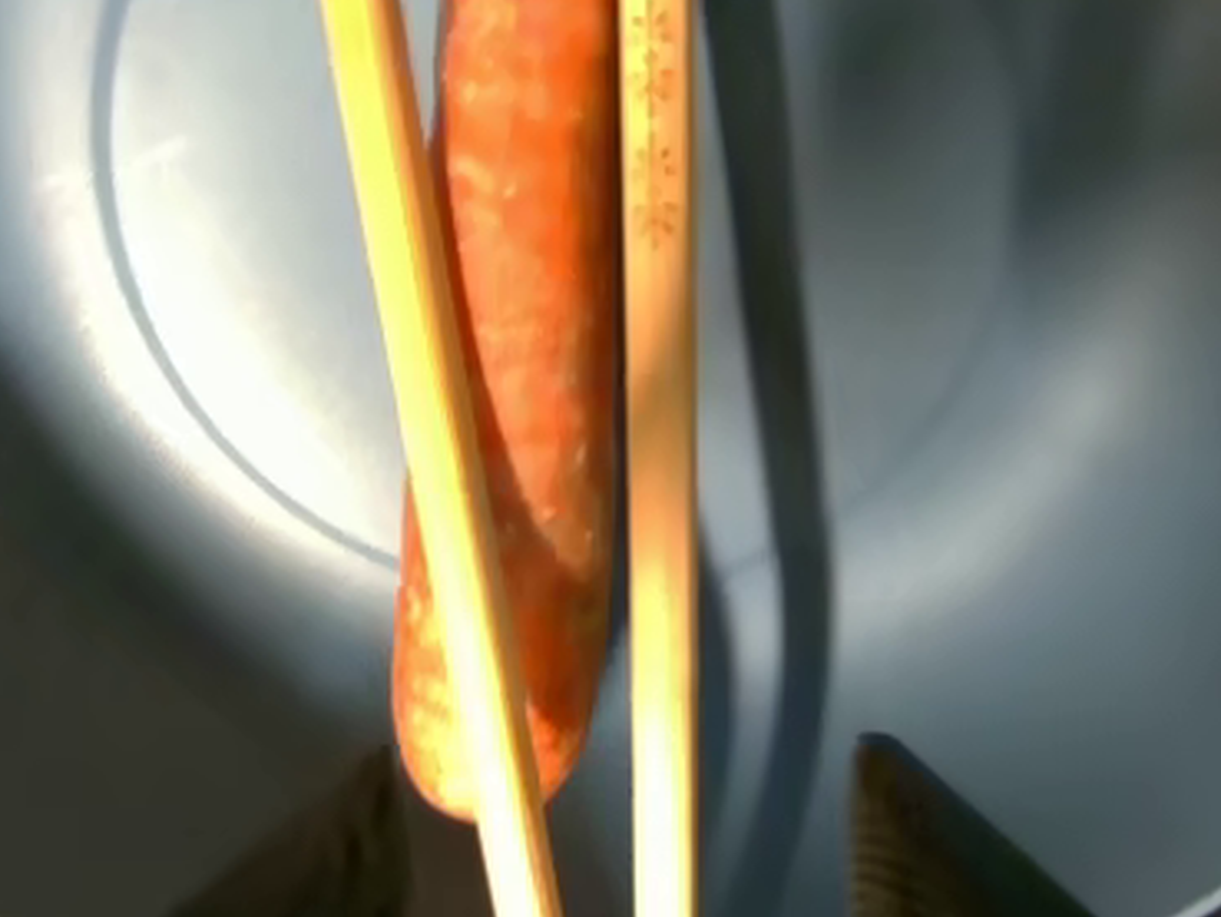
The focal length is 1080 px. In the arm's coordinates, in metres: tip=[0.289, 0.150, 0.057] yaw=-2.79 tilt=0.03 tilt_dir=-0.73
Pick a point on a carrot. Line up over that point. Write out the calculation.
Carrot: at (517, 342)
Where the gripper would land: (606, 604)
Gap right in the picture ≈ -0.009 m
Gap up in the picture ≈ 0.032 m
Picture right, in the arm's axes = (cos(yaw), sin(yaw)) = (cos(-2.79), sin(-2.79)) = (-0.939, -0.344)
Picture up, in the arm's axes = (-sin(yaw), cos(yaw)) = (0.344, -0.939)
Move = gap right × picture right + gap up × picture up = -0.009 × (-0.939, -0.344) + 0.032 × (0.344, -0.939) = (0.019, -0.027) m
New position = tip + move = (0.289, 0.150) + (0.019, -0.027) = (0.308, 0.123) m
Length of the move = √(0.019² + (-0.027)²) = 0.033 m
Lined up before the move (within 0.02 m)? 0.033 ≥ 0.02, so no
